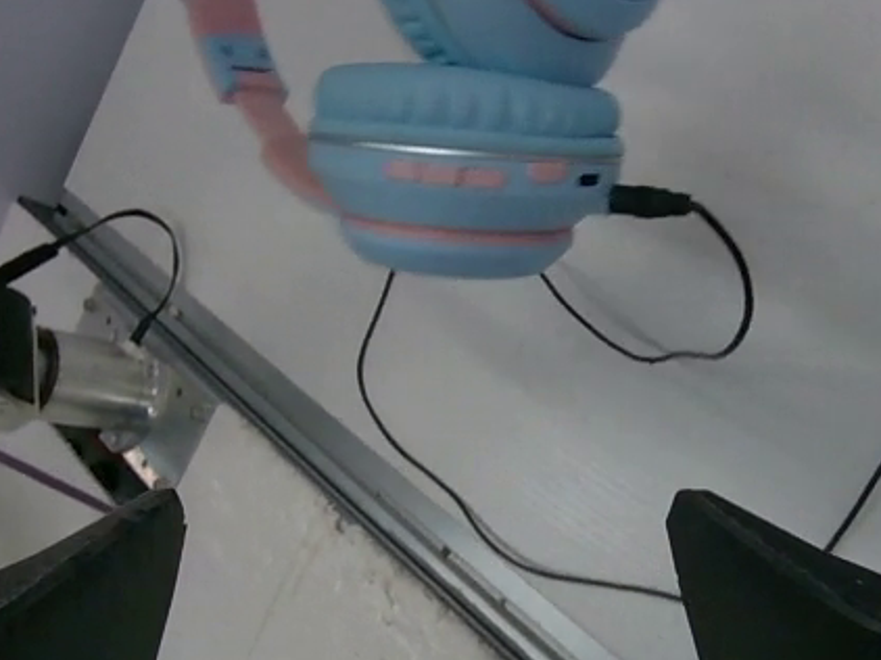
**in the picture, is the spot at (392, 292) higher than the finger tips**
yes

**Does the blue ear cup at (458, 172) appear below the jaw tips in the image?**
no

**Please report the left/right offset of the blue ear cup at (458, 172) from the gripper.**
9 mm right

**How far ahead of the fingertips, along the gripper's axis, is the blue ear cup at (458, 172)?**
86 mm

